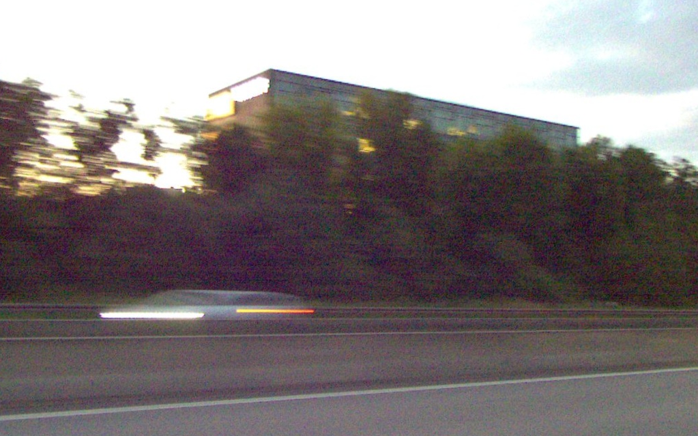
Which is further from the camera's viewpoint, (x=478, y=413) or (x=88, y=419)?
(x=478, y=413)

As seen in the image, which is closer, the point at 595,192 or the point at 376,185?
the point at 376,185

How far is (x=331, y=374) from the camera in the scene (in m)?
10.9

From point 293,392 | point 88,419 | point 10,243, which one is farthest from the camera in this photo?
point 10,243

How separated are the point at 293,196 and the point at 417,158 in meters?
11.1

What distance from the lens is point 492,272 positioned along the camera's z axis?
53563mm

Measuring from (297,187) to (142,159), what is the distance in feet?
32.5

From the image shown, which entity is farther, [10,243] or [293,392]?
[10,243]

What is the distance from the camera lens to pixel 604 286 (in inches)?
2400

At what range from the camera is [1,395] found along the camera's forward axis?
7.70 metres

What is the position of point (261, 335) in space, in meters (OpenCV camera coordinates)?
(-1.64, 2.10, 12.37)

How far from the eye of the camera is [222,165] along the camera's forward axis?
148ft

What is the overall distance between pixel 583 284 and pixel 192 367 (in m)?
57.2

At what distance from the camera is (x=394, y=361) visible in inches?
467

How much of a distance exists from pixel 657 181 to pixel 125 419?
72980 mm

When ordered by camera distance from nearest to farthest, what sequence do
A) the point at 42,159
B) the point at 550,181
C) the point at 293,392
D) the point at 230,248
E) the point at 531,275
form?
the point at 293,392 < the point at 42,159 < the point at 230,248 < the point at 531,275 < the point at 550,181

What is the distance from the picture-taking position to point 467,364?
507 inches

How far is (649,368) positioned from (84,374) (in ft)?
40.9

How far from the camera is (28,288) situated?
1216 inches

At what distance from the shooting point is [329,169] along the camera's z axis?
1937 inches

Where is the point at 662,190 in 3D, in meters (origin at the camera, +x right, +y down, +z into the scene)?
(30.62, -2.28, 71.77)

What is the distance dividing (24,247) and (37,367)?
2537 centimetres

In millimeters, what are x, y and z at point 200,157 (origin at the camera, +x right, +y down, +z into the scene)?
(-9585, -3690, 42912)
